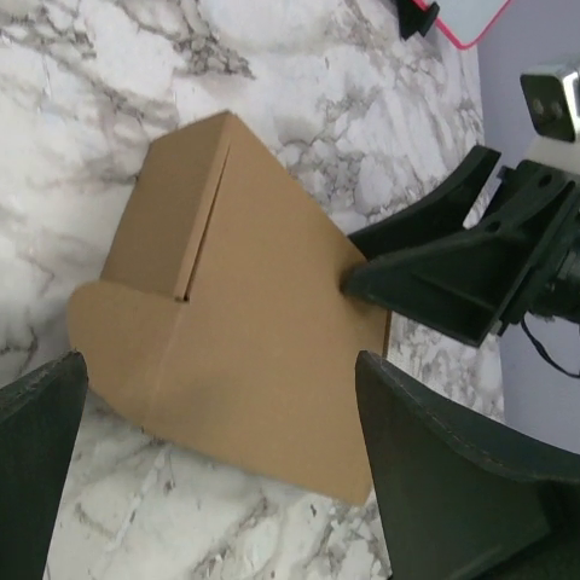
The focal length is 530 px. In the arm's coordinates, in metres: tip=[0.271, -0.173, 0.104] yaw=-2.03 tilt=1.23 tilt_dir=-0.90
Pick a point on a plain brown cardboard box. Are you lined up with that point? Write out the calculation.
Plain brown cardboard box: at (219, 332)
Spot straight below the gripper: (114, 364)
Offset right in the picture ≈ 0.042 m
Offset up in the picture ≈ 0.013 m
Picture right, in the arm's axes = (cos(yaw), sin(yaw)) = (cos(-2.03), sin(-2.03)) = (-0.443, -0.896)
Picture up, in the arm's axes = (-sin(yaw), cos(yaw)) = (0.896, -0.443)
Move = offset right * picture right + offset up * picture up = 0.042 * (-0.443, -0.896) + 0.013 * (0.896, -0.443) = (-0.007, -0.043) m
Goal = tip + move = (0.271, -0.173) + (-0.007, -0.043) = (0.264, -0.216) m
Length of the move = sqrt((-0.007)^2 + (-0.043)^2) = 0.044 m
Lined up (within 0.02 m)? 0.044 >= 0.02, so no
